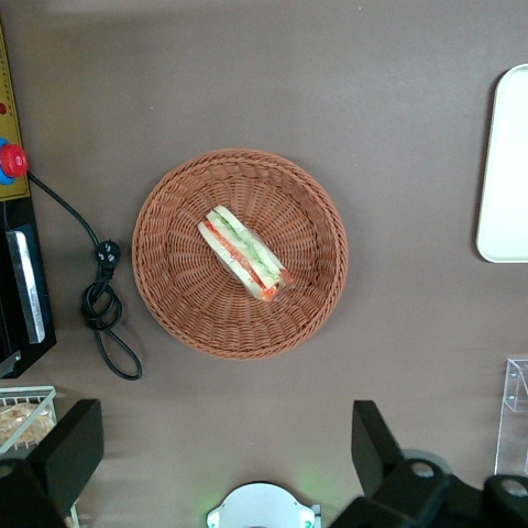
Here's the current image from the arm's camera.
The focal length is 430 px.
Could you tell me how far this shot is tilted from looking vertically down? 15 deg
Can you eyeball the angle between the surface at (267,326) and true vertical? 49 deg
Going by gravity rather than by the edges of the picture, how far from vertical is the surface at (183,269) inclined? 88 deg
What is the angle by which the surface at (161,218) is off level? 58 deg
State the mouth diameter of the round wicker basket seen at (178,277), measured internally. 27.5 cm
